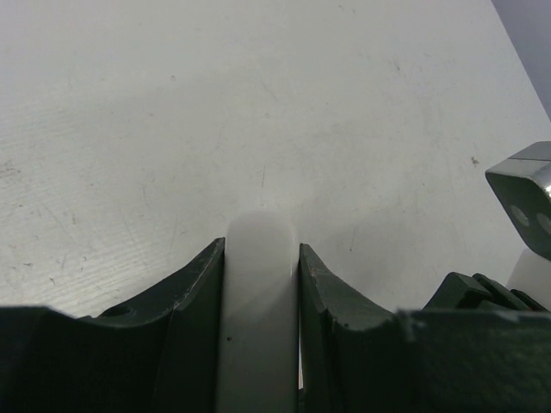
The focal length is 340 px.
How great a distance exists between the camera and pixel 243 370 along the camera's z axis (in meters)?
0.114

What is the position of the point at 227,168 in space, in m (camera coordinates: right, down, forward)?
(-0.038, -0.035, 0.280)

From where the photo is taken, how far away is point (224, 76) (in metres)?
0.297

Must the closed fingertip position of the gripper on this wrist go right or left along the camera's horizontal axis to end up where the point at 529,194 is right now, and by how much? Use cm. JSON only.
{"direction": "right", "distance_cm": 9.6}

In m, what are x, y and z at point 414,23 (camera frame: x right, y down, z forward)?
(0.170, -0.226, 0.405)

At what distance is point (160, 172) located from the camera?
0.259m

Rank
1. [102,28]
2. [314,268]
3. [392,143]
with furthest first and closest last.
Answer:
[392,143], [102,28], [314,268]

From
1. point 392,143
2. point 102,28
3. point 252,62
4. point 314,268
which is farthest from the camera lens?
point 392,143

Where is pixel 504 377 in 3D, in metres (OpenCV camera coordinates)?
(0.020, 0.015, 0.030)

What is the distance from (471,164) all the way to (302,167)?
0.713 feet

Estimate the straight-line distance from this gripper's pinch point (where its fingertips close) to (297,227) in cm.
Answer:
14.4

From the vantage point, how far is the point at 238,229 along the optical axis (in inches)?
4.81

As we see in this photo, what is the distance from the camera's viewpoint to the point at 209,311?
0.106 metres

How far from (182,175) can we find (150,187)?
2.6cm

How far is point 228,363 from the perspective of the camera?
0.376ft

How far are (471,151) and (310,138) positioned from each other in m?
0.211

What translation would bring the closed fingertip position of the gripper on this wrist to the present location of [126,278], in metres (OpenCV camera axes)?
(-0.098, 0.030, 0.086)

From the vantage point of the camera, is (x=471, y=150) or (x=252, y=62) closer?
(x=252, y=62)

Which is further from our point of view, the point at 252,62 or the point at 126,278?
the point at 252,62

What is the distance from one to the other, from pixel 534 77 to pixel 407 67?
0.255 metres

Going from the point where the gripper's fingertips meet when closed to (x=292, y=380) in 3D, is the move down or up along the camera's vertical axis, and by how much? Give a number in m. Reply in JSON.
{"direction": "down", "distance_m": 0.041}

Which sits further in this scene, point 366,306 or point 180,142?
point 180,142

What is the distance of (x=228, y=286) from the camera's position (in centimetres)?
11.9

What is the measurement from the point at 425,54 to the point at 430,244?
23.0 centimetres

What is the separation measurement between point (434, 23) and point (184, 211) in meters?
0.390

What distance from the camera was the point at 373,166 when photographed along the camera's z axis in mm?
334

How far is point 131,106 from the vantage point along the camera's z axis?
262 millimetres
